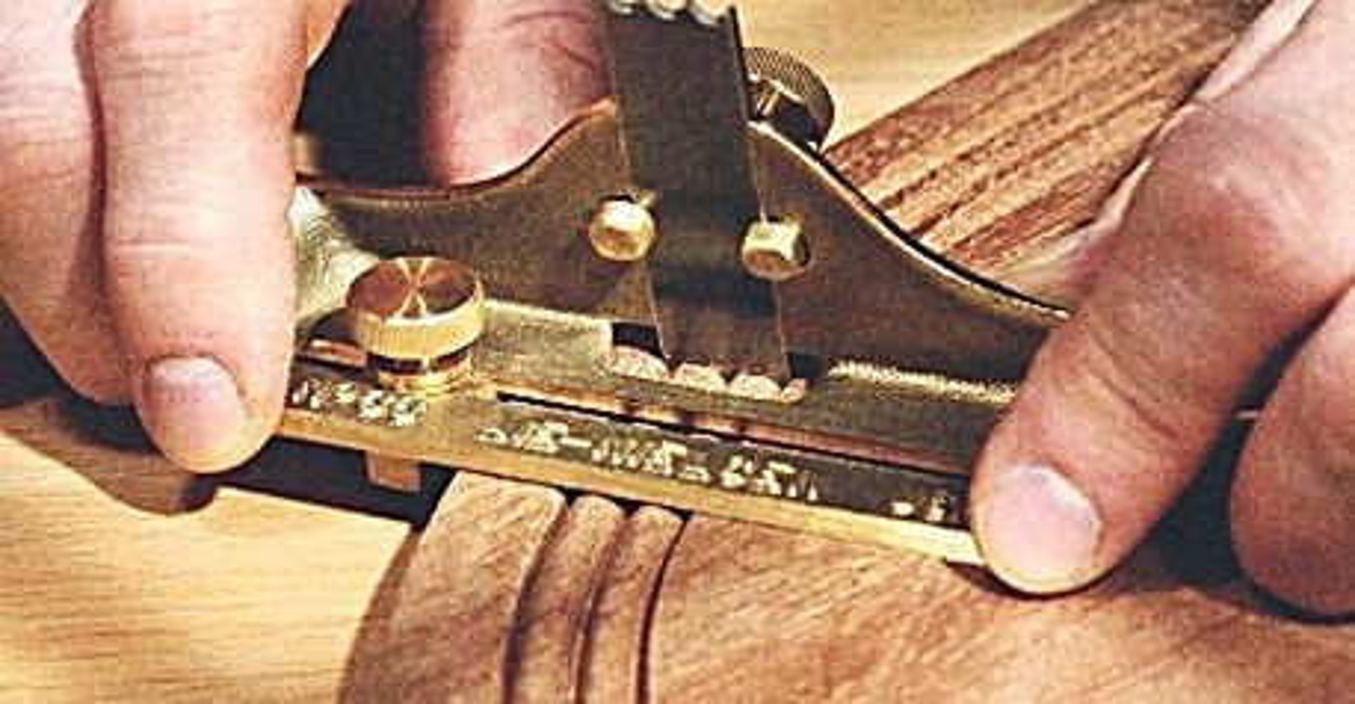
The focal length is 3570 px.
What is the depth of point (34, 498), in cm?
43.5
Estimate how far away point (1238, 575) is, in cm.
39.5
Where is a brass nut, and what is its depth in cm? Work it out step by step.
Position in the image: (415, 320)
Opposite edges: (353, 338), (483, 300)
Span in the image = sqrt((483 - 353)^2 + (338 - 300)^2) = 135 px
Real span: about 1.6 cm
Distance from the camera = focal length * real span / span in the image = 3570 * 1.6 / 135 = 42.3 cm
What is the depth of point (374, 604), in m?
0.414
